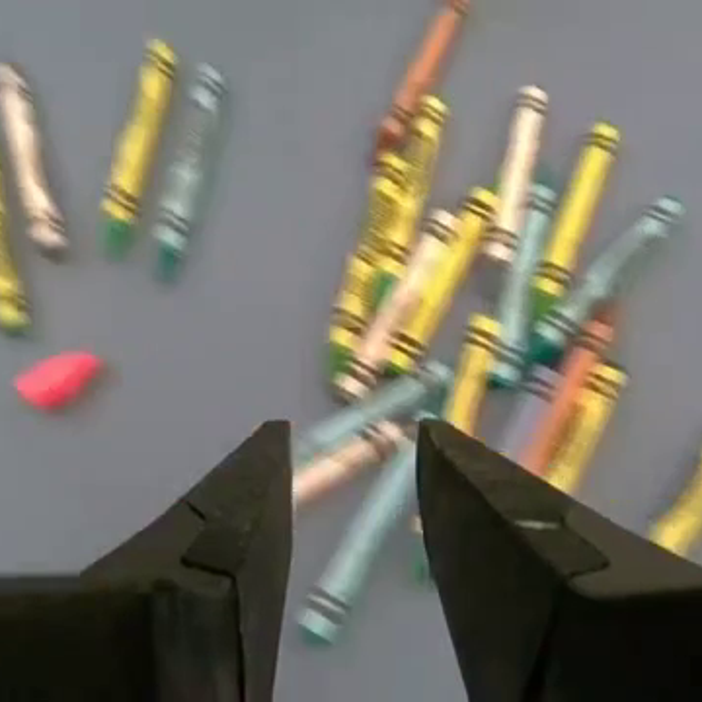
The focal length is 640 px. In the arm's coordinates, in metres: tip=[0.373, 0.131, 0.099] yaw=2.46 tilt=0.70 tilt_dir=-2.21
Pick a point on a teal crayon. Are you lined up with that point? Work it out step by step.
Teal crayon: pixel (607, 273)
Where the gripper would land, going straight down: (342, 511)
Offset right in the image ≈ 0.096 m
Offset up in the image ≈ 0.082 m
Image right, in the arm's axes = (cos(yaw), sin(yaw)) = (cos(2.46), sin(2.46)) = (-0.777, 0.630)
Image up, in the arm's axes = (-sin(yaw), cos(yaw)) = (-0.630, -0.777)
Move = offset right * image right + offset up * image up = 0.096 * (-0.777, 0.630) + 0.082 * (-0.630, -0.777) = (-0.126, -0.003) m
Goal = tip + move = (0.373, 0.131) + (-0.126, -0.003) = (0.247, 0.128) m
Length of the move = sqrt((-0.126)^2 + (-0.003)^2) = 0.126 m
Lined up (within 0.02 m)? 0.126 >= 0.02, so no
